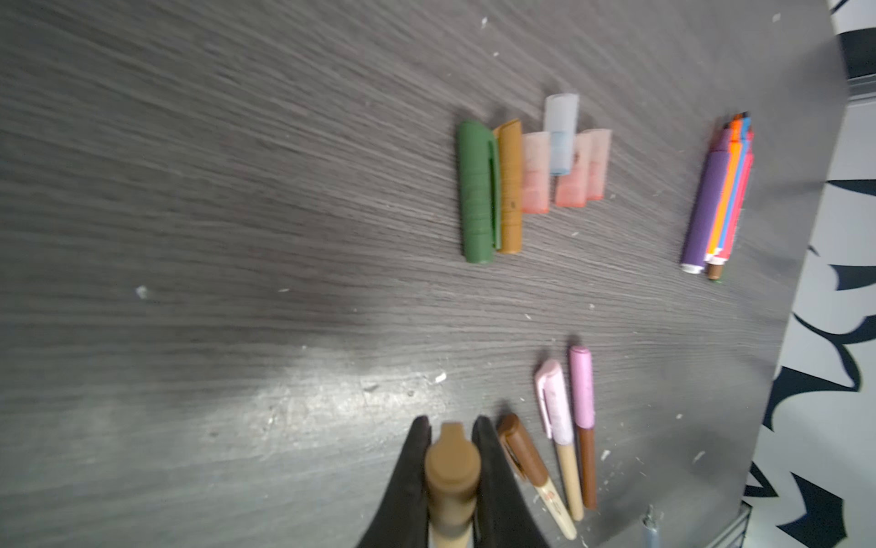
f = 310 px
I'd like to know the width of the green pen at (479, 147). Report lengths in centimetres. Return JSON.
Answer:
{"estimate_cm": 2}
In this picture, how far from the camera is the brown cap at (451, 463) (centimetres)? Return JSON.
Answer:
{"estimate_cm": 6}
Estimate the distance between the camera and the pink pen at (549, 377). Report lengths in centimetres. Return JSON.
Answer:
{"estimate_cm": 18}
